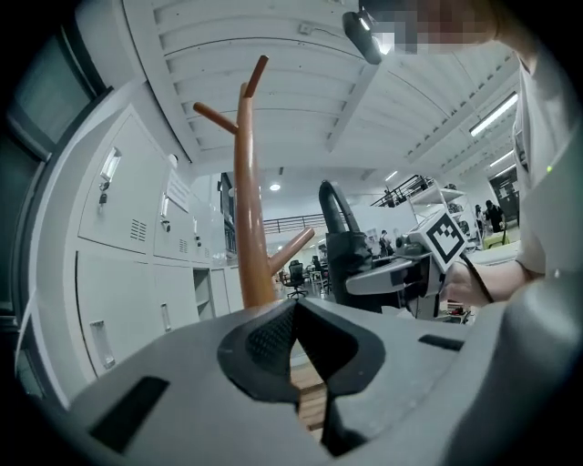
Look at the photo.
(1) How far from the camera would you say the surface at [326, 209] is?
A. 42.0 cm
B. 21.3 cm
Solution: B
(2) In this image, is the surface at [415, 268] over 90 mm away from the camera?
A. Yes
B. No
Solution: A
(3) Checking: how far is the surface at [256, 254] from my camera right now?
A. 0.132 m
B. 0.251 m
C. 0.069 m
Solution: A
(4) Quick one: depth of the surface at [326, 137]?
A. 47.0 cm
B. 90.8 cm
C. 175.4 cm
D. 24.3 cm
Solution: C
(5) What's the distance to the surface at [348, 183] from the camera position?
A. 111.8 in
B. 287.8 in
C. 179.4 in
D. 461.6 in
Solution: C
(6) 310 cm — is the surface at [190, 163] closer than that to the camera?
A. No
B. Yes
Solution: B
